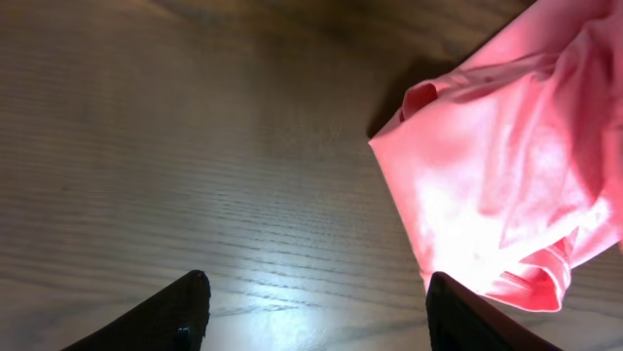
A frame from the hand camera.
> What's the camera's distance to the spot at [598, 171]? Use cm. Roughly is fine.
20 centimeters
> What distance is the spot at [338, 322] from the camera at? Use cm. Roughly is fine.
23 centimeters
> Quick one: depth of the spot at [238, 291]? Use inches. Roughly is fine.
9 inches
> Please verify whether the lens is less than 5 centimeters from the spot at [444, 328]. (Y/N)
N
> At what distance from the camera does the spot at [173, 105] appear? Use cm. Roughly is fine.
19 centimeters
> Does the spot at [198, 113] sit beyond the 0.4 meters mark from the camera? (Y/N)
N
